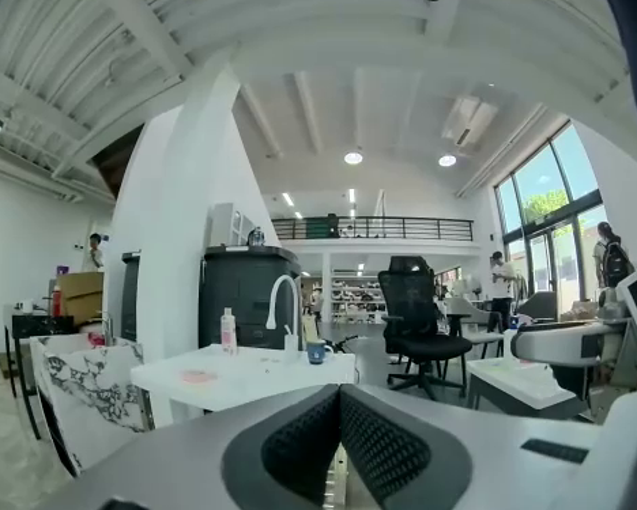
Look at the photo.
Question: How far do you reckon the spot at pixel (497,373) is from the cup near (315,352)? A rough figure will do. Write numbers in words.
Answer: sixty-nine centimetres

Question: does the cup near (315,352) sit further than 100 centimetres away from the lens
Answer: no

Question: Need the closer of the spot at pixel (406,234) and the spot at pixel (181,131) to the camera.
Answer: the spot at pixel (181,131)

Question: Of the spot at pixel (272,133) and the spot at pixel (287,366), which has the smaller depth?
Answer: the spot at pixel (287,366)

